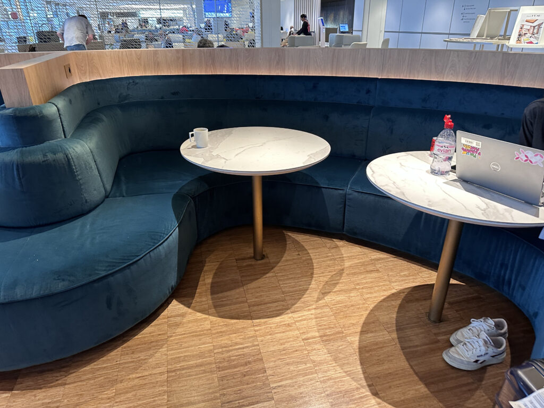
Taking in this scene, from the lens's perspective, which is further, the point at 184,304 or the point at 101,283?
the point at 184,304

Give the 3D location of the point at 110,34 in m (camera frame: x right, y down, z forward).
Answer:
(-2.03, -2.12, 4.68)

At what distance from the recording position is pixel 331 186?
7.92 feet

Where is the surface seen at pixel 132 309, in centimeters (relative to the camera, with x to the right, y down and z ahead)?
(-64, 48, 170)

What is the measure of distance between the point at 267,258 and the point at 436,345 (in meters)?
1.06

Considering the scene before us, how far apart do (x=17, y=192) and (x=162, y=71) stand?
1659 mm

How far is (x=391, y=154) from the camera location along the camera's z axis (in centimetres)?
189

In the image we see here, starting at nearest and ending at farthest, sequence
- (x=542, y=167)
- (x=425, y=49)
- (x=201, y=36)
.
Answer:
1. (x=542, y=167)
2. (x=425, y=49)
3. (x=201, y=36)

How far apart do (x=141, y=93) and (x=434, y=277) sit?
7.78 feet

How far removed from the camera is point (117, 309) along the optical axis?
1.64 metres

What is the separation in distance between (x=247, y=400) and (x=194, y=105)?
2089 mm

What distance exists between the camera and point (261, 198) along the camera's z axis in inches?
85.0

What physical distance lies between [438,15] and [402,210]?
5.97 m

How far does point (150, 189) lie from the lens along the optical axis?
7.20 feet

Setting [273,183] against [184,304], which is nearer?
[184,304]

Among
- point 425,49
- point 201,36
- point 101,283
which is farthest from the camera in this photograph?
point 201,36

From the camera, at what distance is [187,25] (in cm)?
459

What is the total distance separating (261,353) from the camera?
5.50ft

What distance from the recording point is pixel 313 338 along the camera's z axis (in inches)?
69.1

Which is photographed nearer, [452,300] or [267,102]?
[452,300]

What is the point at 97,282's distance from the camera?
5.00 ft

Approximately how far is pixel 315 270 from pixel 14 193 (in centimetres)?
159

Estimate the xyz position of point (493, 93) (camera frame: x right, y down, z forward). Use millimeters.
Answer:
(1355, -674, 2281)
